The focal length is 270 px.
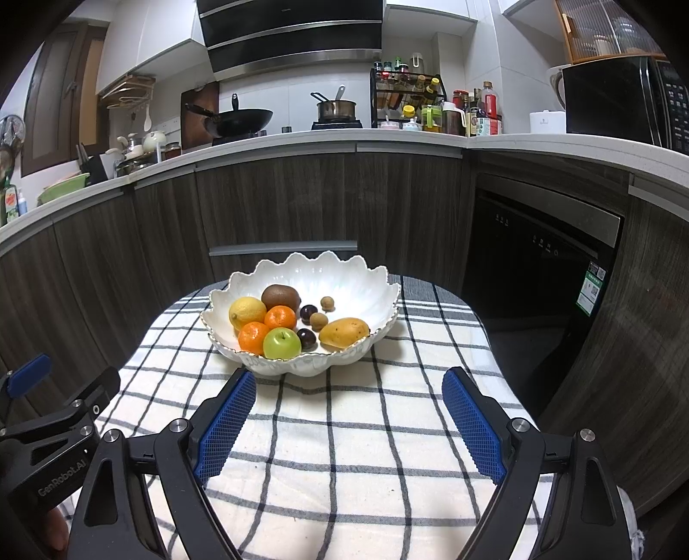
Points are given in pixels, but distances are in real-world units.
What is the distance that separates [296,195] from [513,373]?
2.819 feet

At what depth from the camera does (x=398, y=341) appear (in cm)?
37.5

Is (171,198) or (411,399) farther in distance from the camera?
(171,198)

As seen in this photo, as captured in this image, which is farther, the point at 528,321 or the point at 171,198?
the point at 171,198

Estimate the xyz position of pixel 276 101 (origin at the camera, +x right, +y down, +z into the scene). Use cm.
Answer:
(-38.5, -104.0, 109.5)

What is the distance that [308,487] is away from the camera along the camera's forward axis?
191 mm

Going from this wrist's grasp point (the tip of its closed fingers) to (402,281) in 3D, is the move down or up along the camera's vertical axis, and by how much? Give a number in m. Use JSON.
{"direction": "up", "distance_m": 0.069}

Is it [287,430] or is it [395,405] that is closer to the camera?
[287,430]

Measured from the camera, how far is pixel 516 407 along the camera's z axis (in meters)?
0.25

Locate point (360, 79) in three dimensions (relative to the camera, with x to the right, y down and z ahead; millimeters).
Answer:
(62, -1124, 1030)

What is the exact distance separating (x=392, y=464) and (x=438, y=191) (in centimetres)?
83.2

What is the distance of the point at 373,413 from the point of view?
0.27 meters

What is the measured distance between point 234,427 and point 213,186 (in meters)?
0.97

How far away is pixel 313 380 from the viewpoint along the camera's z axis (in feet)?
1.04

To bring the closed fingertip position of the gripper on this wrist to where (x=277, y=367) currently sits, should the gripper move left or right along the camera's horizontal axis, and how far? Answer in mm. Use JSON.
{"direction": "left", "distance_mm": 77}

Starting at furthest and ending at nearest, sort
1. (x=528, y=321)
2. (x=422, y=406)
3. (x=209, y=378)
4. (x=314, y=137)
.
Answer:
(x=314, y=137) > (x=528, y=321) > (x=209, y=378) > (x=422, y=406)

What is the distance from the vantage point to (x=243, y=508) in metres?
0.17

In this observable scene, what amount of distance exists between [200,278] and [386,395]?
997 millimetres

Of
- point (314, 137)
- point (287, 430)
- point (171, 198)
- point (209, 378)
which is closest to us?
point (287, 430)

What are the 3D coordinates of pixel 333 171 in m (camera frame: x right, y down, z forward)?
(-0.048, -0.408, 0.797)

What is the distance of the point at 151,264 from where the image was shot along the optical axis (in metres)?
0.96

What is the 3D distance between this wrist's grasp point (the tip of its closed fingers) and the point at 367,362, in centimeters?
22.1

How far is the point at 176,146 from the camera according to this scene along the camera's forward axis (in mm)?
1110

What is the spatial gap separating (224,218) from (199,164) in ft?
0.78

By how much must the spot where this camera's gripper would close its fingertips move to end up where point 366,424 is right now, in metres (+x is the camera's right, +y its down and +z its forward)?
(0.018, 0.098, 0.128)

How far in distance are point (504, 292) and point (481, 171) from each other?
39.6 centimetres

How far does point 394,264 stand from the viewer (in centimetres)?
95.5
